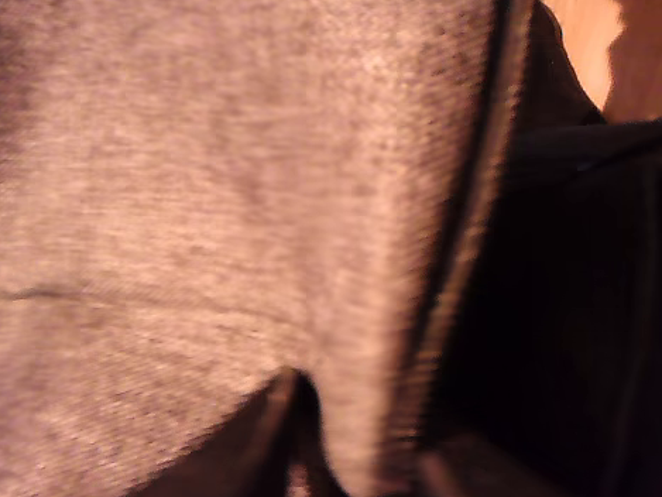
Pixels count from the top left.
Pixel (110, 218) to pixel (158, 459), how far? [cm] Just the number.
5.4
Quick one: depth of pixel (153, 377)? [cm] Just the number.
13.4
How far does pixel (0, 236) lie from the point of view of this shot? [cm] Just the number.
15.7
